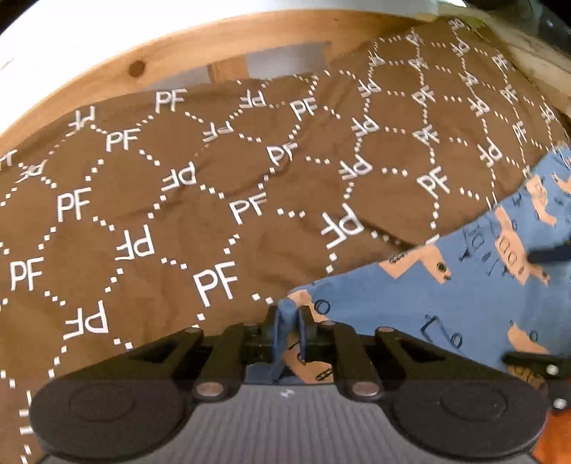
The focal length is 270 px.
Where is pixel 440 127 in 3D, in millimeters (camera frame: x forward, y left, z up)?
(236, -166, 130)

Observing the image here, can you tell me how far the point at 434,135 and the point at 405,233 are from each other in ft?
0.457

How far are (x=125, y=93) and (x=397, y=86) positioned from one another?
32.8cm

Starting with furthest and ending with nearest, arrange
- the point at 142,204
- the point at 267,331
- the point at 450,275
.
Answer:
the point at 142,204 → the point at 450,275 → the point at 267,331

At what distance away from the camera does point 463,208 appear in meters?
0.189

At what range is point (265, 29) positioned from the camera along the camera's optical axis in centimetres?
25.7

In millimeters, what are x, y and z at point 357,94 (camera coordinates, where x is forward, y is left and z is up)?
(279, -83, 186)

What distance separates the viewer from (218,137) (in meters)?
0.245

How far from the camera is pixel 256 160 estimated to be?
23.6cm

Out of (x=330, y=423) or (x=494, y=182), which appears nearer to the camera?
(x=330, y=423)

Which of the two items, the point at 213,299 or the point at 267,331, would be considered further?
the point at 213,299

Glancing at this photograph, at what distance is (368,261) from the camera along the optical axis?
6.94 inches

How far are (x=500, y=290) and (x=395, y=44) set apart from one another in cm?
38.0

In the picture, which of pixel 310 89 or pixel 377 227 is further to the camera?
pixel 310 89

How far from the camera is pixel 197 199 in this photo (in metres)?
0.210

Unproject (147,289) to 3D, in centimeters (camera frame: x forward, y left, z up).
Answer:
(16.5, 9.8, -3.0)

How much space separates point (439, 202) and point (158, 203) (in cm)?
23.2

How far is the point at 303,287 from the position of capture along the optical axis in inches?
6.37

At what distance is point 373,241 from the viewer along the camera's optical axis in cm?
18.3

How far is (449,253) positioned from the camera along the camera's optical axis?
169 millimetres

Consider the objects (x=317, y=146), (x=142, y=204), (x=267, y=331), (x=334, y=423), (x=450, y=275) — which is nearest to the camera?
(x=334, y=423)

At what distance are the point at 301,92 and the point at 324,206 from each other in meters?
0.174

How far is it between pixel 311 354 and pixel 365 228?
0.116 m
